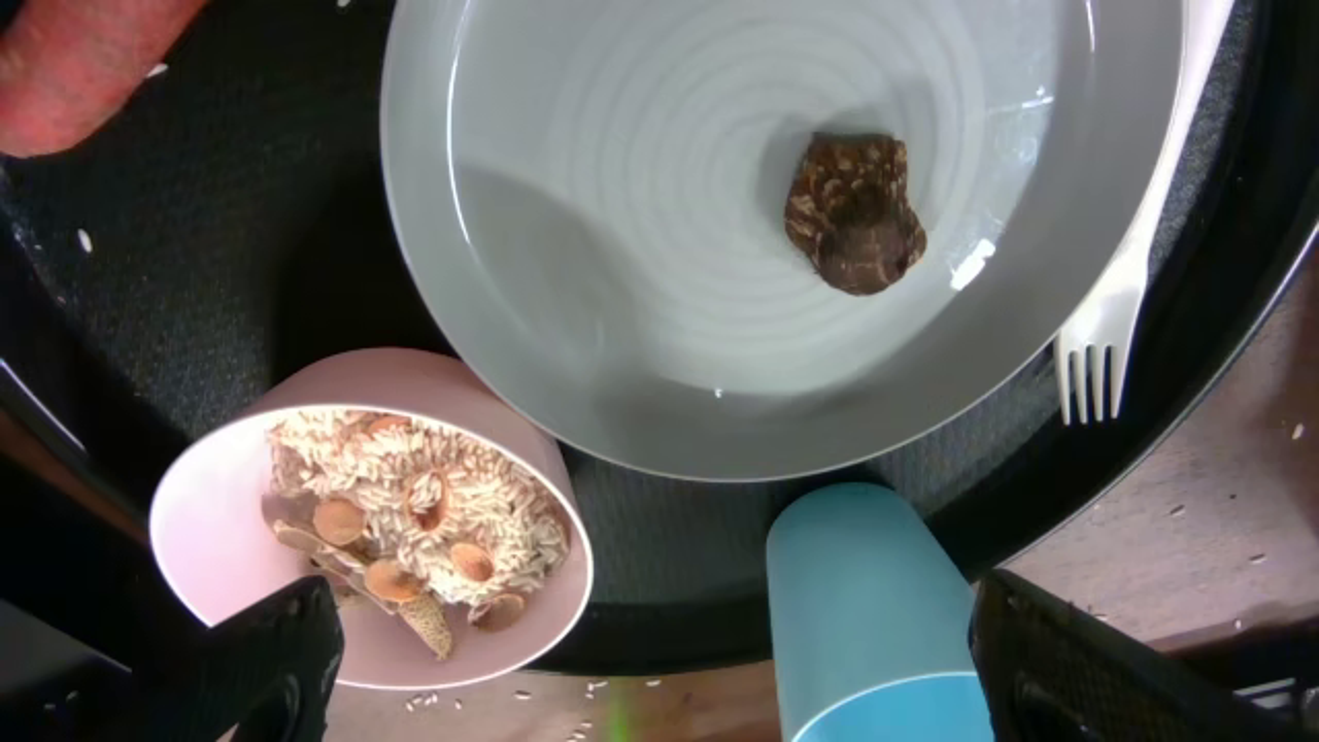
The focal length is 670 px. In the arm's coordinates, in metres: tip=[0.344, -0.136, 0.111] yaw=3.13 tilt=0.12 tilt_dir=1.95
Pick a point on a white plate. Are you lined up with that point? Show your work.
White plate: pixel (681, 246)
Spot straight below the gripper: (641, 277)
Error right in the picture: about 0.011 m
Error up in the picture: about 0.009 m
Picture right, in the arm's axes = (cos(yaw), sin(yaw)) = (cos(3.13), sin(3.13)) = (-1.000, 0.012)
Picture up, in the arm's axes = (-sin(yaw), cos(yaw)) = (-0.012, -1.000)
Move = error right * picture right + error up * picture up = 0.011 * (-1.000, 0.012) + 0.009 * (-0.012, -1.000) = (-0.011, -0.009) m
Goal = tip + move = (0.344, -0.136) + (-0.011, -0.009) = (0.333, -0.145) m
Length of the move = sqrt((-0.011)^2 + (-0.009)^2) = 0.014 m
Lined up (within 0.02 m)? 0.014 < 0.02, so yes
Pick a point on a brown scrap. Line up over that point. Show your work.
Brown scrap: pixel (854, 207)
Spot straight below the gripper: (641, 277)
Error right in the picture: about 0.051 m
Error up in the picture: about 0.027 m
Picture right, in the arm's axes = (cos(yaw), sin(yaw)) = (cos(3.13), sin(3.13)) = (-1.000, 0.012)
Picture up, in the arm's axes = (-sin(yaw), cos(yaw)) = (-0.012, -1.000)
Move = error right * picture right + error up * picture up = 0.051 * (-1.000, 0.012) + 0.027 * (-0.012, -1.000) = (-0.051, -0.026) m
Goal = tip + move = (0.344, -0.136) + (-0.051, -0.026) = (0.293, -0.162) m
Length of the move = sqrt((-0.051)^2 + (-0.026)^2) = 0.057 m
Lined up before the move (within 0.02 m)? 0.057 >= 0.02, so no
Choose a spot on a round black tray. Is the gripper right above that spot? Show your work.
Round black tray: pixel (227, 289)
Spot straight below the gripper: (641, 277)
Error right in the picture: about -0.116 m
Error up in the picture: about -0.002 m
Picture right, in the arm's axes = (cos(yaw), sin(yaw)) = (cos(3.13), sin(3.13)) = (-1.000, 0.012)
Picture up, in the arm's axes = (-sin(yaw), cos(yaw)) = (-0.012, -1.000)
Move = error right * picture right + error up * picture up = -0.116 * (-1.000, 0.012) + (-0.002) * (-0.012, -1.000) = (0.116, 0.001) m
Goal = tip + move = (0.344, -0.136) + (0.116, 0.001) = (0.460, -0.135) m
Length of the move = sqrt(0.116^2 + 0.001^2) = 0.116 m
Lined up (within 0.02 m)? 0.116 >= 0.02, so no
